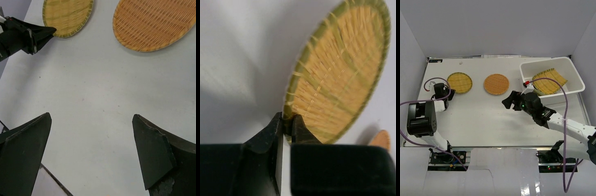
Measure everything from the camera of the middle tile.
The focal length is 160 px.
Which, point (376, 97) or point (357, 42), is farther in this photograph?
point (376, 97)

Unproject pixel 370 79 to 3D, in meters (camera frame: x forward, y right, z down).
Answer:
(0.240, 0.108, -0.027)

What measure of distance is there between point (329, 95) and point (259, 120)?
0.083m

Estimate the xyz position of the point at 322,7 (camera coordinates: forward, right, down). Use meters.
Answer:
(0.179, 0.027, -0.101)

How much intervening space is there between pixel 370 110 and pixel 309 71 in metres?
0.235

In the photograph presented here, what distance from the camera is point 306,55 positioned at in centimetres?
12.5

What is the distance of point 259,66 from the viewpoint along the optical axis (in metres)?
0.138

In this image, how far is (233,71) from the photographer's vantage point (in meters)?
0.124

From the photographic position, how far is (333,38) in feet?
0.492

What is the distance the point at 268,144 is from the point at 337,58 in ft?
0.401

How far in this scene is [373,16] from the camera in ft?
0.574

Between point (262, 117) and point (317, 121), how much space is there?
0.065 m

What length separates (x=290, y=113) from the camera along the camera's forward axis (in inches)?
5.23

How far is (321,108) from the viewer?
0.179 metres

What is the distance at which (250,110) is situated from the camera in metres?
0.139

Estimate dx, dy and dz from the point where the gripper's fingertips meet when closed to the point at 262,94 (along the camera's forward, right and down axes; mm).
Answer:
(-3, -24, -21)

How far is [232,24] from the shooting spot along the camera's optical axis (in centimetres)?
11.7

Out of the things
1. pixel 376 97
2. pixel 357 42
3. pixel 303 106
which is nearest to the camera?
pixel 303 106

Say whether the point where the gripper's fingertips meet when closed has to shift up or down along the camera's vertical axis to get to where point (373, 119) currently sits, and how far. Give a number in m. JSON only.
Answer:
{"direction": "down", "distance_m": 0.028}

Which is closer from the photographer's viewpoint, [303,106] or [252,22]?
[252,22]

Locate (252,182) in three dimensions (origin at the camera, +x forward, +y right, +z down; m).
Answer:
(0.056, -0.016, 0.030)

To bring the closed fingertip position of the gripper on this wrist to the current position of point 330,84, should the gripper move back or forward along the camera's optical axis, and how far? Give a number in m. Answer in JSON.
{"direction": "forward", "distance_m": 0.027}

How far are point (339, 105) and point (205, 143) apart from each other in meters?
0.154

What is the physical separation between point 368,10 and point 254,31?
0.118 metres

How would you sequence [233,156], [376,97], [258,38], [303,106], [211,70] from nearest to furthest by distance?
[233,156] < [211,70] < [258,38] < [303,106] < [376,97]

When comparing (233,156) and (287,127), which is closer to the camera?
(233,156)

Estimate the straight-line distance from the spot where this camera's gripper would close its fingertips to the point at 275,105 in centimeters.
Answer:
2.0
